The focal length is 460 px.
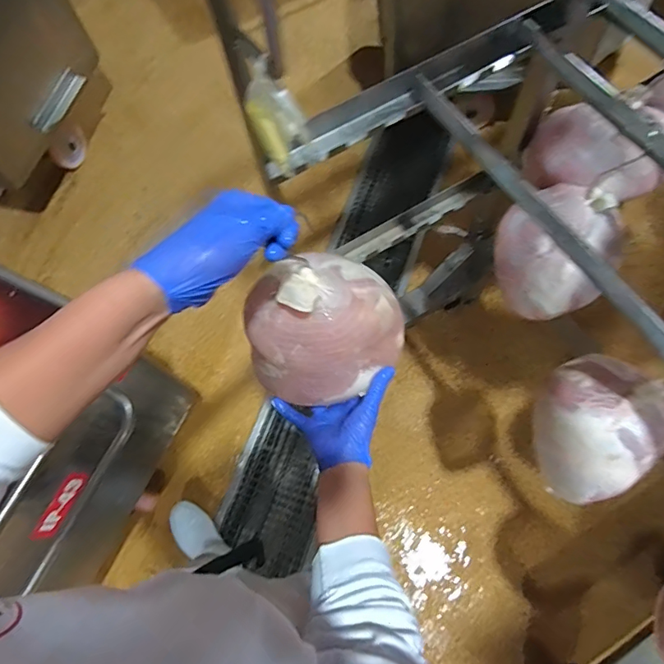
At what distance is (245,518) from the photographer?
1314 millimetres

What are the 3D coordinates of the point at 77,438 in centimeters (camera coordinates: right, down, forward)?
(-44.2, 18.5, 80.2)

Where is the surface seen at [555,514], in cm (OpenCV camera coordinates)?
(57.5, 47.1, 119.1)

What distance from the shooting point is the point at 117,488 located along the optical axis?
1006mm

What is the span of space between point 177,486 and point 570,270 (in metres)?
1.12

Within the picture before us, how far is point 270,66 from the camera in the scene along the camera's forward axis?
386 millimetres

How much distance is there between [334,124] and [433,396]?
90.4 cm

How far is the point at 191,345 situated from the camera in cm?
143.8

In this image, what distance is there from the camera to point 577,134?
0.75 m

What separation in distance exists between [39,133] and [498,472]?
167.7 cm

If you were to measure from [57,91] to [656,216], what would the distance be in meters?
1.91

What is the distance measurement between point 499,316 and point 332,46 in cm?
129.9

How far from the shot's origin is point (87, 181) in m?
1.67

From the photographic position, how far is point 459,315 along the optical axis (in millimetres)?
1410

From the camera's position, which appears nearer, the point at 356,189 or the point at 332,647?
the point at 332,647

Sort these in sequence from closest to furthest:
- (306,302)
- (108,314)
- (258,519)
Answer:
(108,314) → (306,302) → (258,519)

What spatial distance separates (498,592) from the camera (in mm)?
1159

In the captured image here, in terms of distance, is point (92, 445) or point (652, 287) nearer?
point (92, 445)

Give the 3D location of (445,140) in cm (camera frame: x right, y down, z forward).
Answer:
(41.2, -69.4, 167.0)

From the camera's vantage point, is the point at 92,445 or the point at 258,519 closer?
the point at 92,445

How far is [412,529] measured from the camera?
4.023 feet

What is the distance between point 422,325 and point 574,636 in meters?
0.88

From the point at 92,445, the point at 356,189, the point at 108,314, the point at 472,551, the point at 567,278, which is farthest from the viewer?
the point at 356,189
